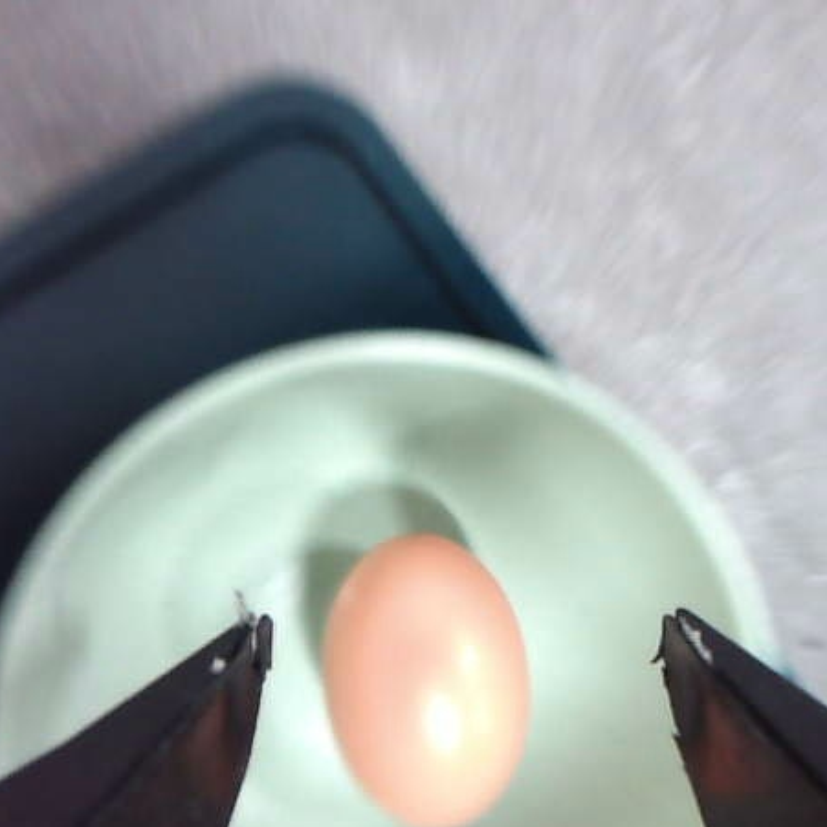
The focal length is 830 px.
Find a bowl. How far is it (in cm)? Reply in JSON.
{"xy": [318, 450], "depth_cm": 17.9}
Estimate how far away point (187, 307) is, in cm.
20.7
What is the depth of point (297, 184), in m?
0.21
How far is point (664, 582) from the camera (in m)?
0.17
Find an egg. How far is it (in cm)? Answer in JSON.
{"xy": [424, 646], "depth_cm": 17.2}
